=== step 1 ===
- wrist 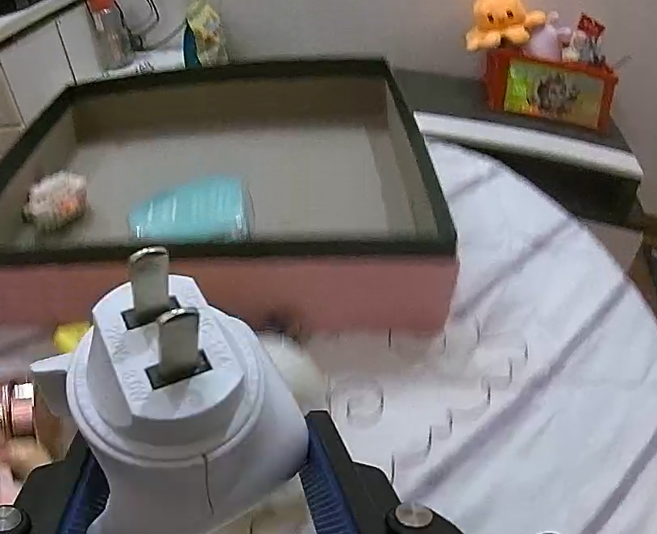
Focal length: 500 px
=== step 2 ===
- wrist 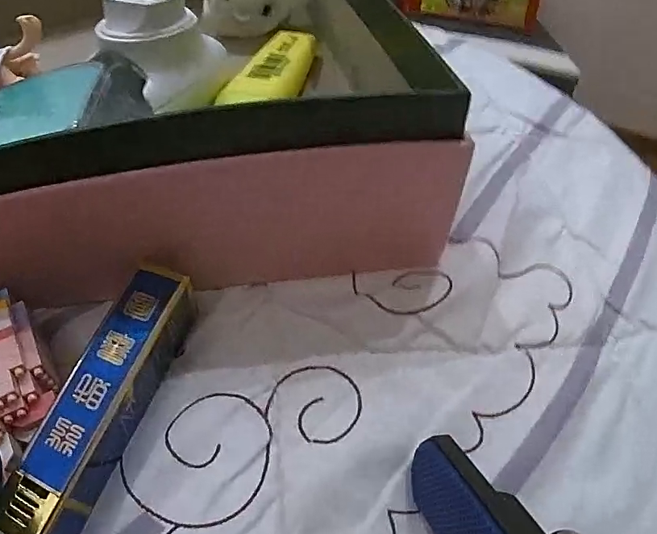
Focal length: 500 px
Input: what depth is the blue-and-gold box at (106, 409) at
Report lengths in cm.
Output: 10.2cm
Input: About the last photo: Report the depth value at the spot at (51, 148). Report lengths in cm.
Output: 9.7cm
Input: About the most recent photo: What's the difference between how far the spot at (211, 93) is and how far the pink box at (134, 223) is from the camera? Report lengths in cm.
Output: 5.8cm
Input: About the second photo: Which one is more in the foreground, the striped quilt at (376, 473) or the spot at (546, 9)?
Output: The striped quilt at (376, 473)
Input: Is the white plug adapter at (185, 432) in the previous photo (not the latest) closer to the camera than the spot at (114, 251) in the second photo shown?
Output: Yes
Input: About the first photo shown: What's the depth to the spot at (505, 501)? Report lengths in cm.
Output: 18.5cm
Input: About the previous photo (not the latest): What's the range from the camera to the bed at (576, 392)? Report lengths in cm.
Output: 22.3cm
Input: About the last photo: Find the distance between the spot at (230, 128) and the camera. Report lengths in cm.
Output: 10.5cm
